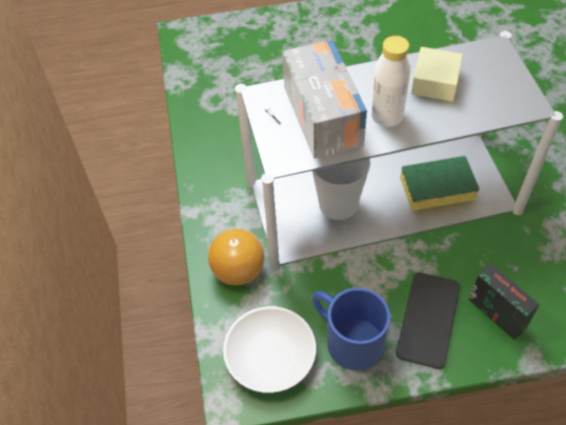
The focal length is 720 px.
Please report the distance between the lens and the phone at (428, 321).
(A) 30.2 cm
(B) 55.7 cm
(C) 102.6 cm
(C) 102.6 cm
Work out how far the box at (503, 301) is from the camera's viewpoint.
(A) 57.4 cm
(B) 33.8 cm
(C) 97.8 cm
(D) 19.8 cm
(C) 97.8 cm
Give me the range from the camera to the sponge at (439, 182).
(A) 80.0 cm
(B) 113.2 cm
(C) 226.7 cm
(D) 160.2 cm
(B) 113.2 cm
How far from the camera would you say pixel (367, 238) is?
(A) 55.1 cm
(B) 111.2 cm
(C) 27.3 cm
(B) 111.2 cm
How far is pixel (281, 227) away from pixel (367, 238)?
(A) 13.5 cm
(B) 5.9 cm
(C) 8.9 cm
(A) 13.5 cm
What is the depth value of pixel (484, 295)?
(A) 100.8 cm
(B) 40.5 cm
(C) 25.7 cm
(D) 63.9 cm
(A) 100.8 cm
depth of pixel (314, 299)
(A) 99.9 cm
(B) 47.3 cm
(A) 99.9 cm
